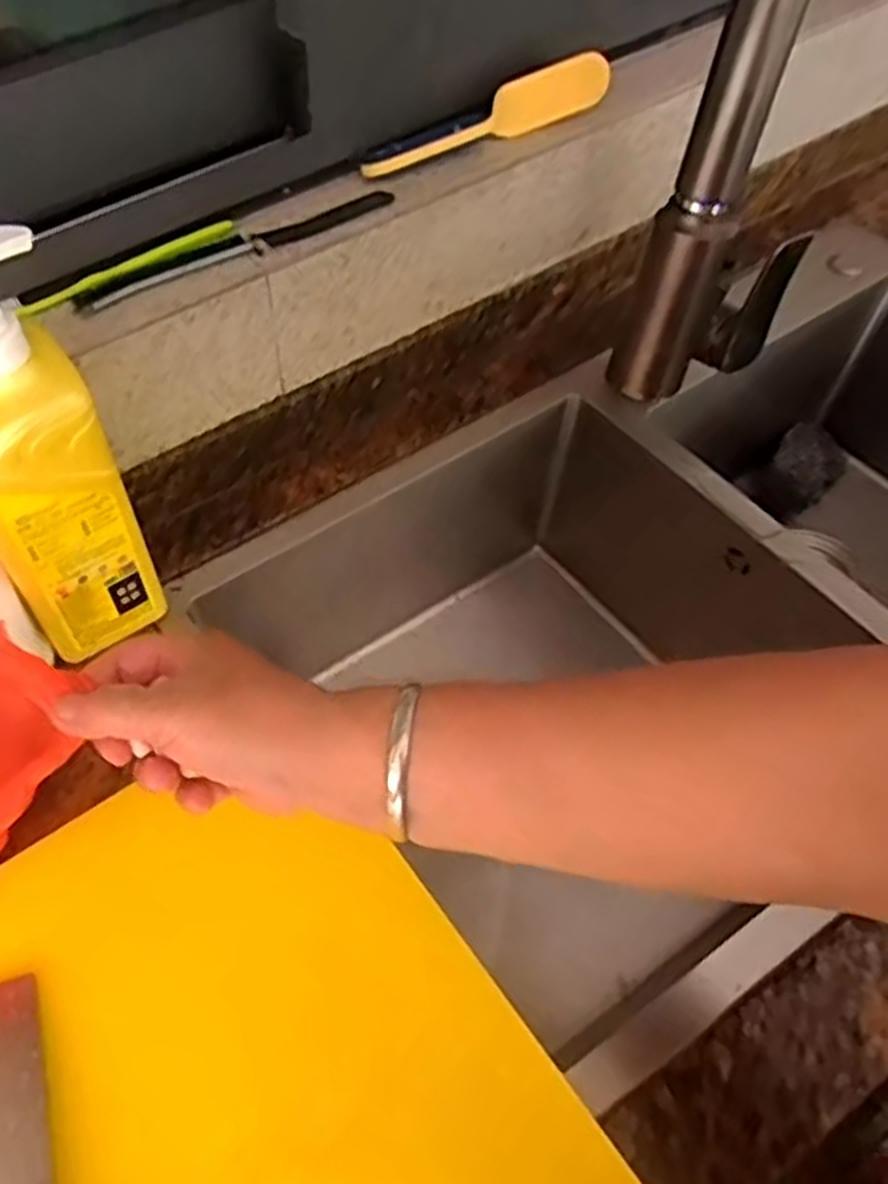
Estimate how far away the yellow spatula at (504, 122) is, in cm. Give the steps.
Edge pixels: (359, 171), (610, 70)
Physical size ≈ 20.0 cm
Apparent size = √((610 − 359)² + (171 − 70)²) = 271 px
Focal length ≈ 860 px
Depth = focal length × physical size / apparent size = 860 × 20.0 / 271 = 63.5 cm
